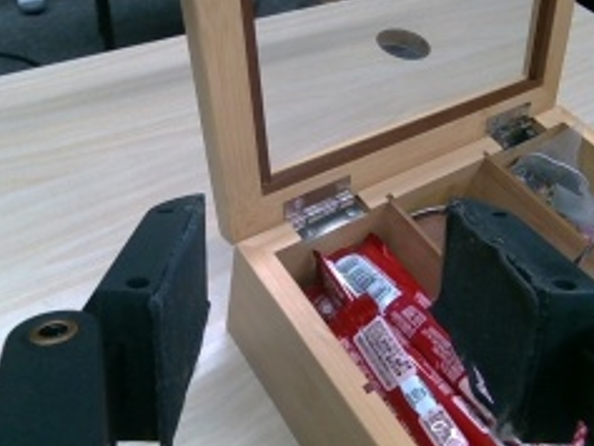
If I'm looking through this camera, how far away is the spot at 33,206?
0.320 m

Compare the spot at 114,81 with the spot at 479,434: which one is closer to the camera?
the spot at 479,434

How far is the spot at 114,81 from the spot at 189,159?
0.100 m

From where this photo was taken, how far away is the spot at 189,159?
0.364 m

